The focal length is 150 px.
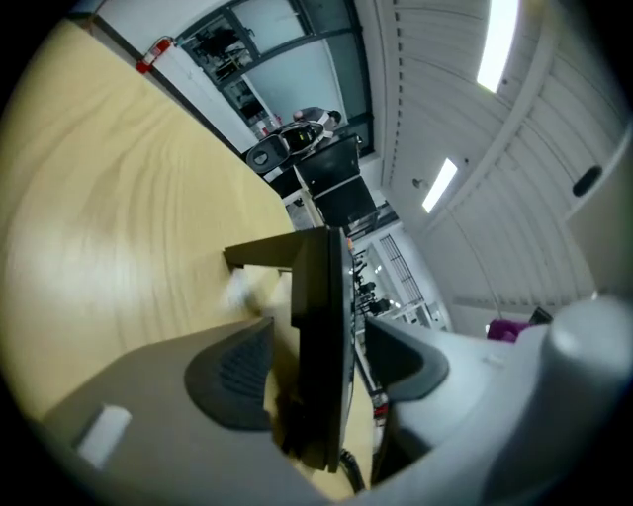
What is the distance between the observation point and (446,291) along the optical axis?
283.1 cm

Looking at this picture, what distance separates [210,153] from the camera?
6.23 inches

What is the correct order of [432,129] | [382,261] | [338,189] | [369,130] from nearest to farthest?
[338,189] → [432,129] → [369,130] → [382,261]

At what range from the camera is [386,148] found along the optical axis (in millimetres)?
2632

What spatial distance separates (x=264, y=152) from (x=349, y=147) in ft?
3.048

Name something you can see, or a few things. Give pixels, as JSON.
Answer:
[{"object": "phone", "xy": [322, 326]}]

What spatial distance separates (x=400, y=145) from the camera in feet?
7.776

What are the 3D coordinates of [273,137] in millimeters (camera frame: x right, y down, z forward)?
(-440, -1099, 1244)

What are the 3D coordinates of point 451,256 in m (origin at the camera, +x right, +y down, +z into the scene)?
(2.605, 0.154, 2.337)

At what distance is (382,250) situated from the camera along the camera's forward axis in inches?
199.47

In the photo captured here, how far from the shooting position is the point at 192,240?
0.096 m

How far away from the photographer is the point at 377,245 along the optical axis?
514.9 centimetres

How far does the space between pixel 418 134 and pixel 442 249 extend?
222.1 centimetres

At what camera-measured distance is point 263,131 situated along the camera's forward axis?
1.735 metres

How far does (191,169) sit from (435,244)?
3.747 metres

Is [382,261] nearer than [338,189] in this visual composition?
No

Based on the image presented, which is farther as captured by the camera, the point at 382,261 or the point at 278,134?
the point at 382,261

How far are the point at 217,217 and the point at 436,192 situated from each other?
98.63 inches
